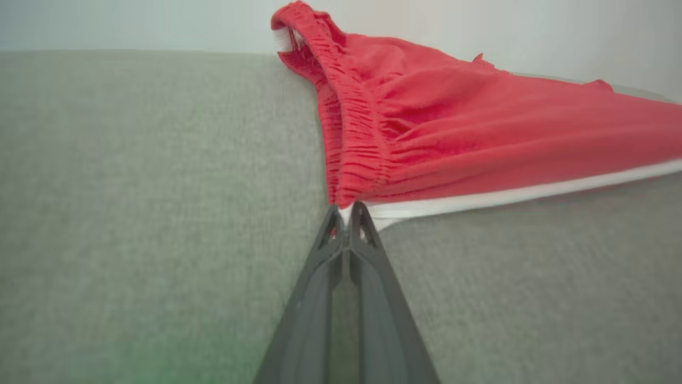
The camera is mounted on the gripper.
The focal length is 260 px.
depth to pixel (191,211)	0.099 m
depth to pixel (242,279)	0.086 m
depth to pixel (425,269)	0.100 m
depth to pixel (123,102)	0.137 m
